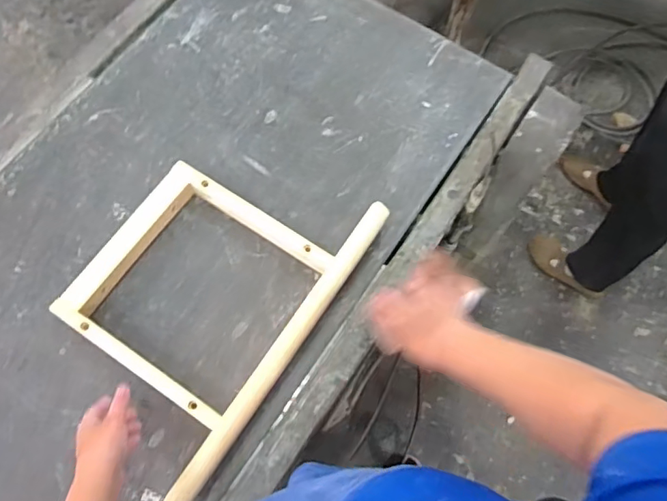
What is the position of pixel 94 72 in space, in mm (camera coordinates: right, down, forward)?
(-425, -317, 952)

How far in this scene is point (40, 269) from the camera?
0.820 metres

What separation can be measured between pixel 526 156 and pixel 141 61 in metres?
0.697

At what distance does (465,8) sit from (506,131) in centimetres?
73.2

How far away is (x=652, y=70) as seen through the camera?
5.637ft

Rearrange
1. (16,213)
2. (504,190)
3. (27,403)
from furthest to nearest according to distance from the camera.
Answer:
(504,190)
(16,213)
(27,403)

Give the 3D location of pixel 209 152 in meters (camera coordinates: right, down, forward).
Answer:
(-0.207, -0.164, 0.894)

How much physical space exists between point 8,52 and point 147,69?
1.288 m

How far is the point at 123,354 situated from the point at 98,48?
0.570 meters

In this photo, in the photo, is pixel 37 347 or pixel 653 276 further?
pixel 653 276

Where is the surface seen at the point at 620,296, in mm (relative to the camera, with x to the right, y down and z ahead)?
(841, 135, 1560)

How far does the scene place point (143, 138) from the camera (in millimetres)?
904

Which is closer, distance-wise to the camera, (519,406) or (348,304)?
(519,406)

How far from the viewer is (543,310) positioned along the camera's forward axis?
1530 mm

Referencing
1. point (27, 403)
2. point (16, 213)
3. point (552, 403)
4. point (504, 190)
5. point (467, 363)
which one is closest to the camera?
point (552, 403)

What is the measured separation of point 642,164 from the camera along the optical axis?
1109 millimetres

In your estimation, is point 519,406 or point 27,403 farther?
point 27,403

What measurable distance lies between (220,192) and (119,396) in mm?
344

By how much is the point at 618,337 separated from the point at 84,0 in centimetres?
207.8

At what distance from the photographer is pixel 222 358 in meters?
0.782

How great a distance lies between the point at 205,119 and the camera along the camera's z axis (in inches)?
36.09

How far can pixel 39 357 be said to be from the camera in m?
0.775

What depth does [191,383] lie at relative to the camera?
771 mm
